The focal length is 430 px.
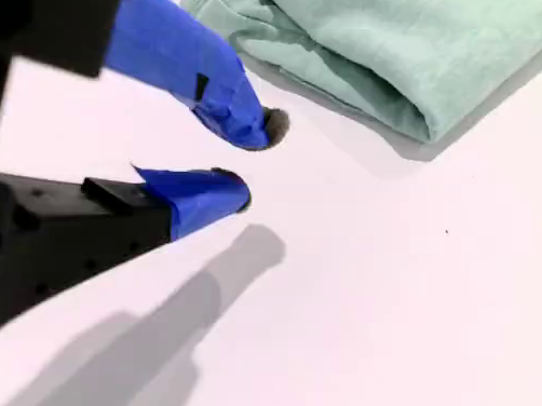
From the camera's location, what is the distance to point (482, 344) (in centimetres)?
8.4

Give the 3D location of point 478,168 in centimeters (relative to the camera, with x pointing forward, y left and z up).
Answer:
(11.2, -5.5, 0.9)

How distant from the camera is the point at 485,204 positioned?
0.105m

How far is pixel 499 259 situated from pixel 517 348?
0.069 ft

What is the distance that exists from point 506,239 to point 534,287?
0.044 feet

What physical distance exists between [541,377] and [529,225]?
3.6 centimetres

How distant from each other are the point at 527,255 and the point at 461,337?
0.082 feet

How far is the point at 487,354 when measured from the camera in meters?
0.082

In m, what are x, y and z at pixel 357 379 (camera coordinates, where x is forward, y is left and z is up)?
(0.088, -0.018, -0.037)

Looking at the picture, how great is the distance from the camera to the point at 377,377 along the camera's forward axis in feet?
0.285

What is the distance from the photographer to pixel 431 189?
0.113m

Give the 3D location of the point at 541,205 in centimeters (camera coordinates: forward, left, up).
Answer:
(10.0, -6.4, -0.1)

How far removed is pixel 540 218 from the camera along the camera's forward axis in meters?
0.098

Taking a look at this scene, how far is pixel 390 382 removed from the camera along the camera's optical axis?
0.280 feet

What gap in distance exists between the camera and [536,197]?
101mm

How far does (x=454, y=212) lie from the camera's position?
0.106 meters
